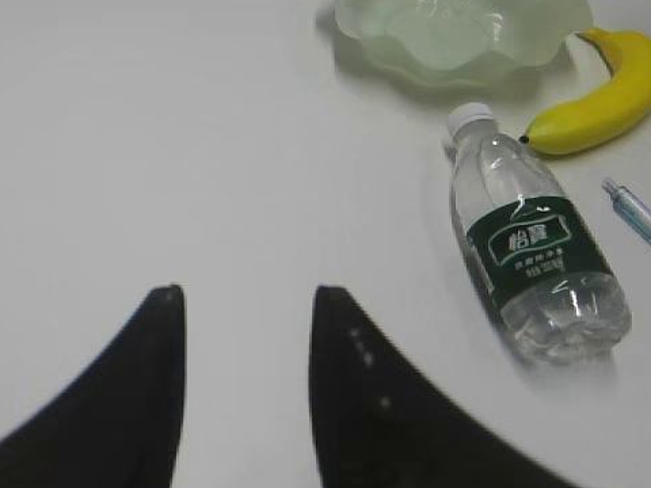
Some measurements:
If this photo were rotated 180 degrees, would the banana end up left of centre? yes
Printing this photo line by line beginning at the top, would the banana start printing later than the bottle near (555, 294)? no
